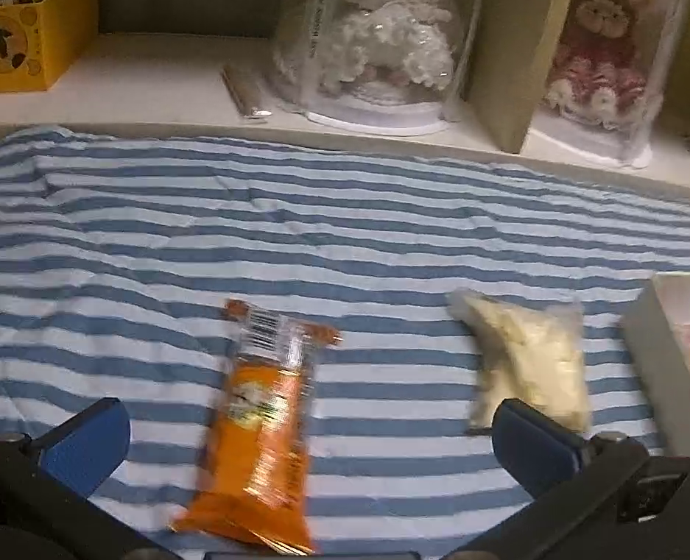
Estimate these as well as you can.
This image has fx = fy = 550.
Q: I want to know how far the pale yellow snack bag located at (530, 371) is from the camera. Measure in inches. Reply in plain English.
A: Estimated at 11 in.
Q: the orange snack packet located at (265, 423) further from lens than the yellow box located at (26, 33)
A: Nope.
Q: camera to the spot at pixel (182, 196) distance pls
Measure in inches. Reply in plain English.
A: The spot at pixel (182, 196) sits about 14 in away.
